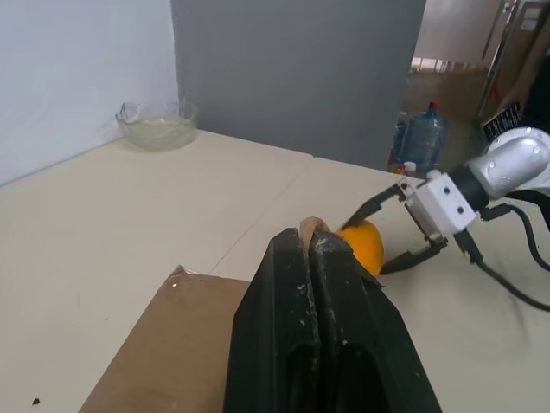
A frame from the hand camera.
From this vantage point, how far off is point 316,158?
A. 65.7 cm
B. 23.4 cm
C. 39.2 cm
A. 65.7 cm
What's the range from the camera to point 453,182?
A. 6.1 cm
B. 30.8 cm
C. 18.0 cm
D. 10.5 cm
B. 30.8 cm
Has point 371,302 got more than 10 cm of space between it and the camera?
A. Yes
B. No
B. No
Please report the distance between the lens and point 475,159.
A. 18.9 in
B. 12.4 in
B. 12.4 in
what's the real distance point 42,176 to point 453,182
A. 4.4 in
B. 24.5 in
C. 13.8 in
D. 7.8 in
B. 24.5 in
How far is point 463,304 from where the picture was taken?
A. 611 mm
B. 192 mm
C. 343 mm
C. 343 mm
